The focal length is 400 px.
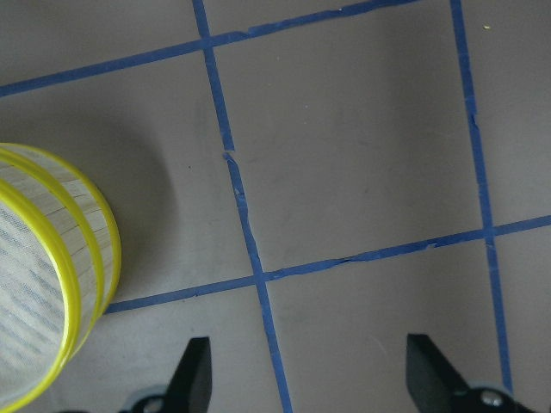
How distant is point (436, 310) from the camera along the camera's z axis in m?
0.408

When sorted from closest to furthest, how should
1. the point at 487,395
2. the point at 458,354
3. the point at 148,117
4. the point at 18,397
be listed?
the point at 487,395 → the point at 18,397 → the point at 148,117 → the point at 458,354

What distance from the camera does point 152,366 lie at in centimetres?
42.7

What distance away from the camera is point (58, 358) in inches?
12.30

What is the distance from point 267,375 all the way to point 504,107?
1.183 ft

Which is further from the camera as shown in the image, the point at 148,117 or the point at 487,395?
the point at 148,117

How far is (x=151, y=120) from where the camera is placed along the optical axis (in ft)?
1.279

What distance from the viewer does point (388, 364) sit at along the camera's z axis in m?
0.420

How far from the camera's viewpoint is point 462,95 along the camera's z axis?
38.1cm

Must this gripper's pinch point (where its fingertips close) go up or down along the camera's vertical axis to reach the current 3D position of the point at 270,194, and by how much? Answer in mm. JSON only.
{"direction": "up", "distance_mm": 70}

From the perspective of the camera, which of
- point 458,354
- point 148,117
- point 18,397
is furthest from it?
point 458,354

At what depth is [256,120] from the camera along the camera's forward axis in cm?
38.8

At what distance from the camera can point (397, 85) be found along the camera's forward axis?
380 mm

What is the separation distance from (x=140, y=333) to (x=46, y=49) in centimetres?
29.7

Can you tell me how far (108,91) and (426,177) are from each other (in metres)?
0.319

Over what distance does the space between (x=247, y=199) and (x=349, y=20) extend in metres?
0.194

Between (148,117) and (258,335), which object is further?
(258,335)

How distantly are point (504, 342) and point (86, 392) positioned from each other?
1.472ft

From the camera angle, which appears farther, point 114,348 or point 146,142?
point 114,348

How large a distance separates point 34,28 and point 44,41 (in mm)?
15

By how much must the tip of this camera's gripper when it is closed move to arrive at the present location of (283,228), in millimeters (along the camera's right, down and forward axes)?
(-5, -36, 240)

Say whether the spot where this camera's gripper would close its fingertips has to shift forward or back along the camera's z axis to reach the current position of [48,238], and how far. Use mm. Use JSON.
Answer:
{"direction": "forward", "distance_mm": 129}

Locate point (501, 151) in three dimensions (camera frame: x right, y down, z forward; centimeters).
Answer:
(21.7, -5.3, 38.7)

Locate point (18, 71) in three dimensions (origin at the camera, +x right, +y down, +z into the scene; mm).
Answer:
(-250, -131, 385)

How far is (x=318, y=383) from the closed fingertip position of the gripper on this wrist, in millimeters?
298

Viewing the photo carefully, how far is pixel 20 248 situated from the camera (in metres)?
0.324

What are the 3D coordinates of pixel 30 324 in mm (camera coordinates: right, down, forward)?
(-209, 100, 337)
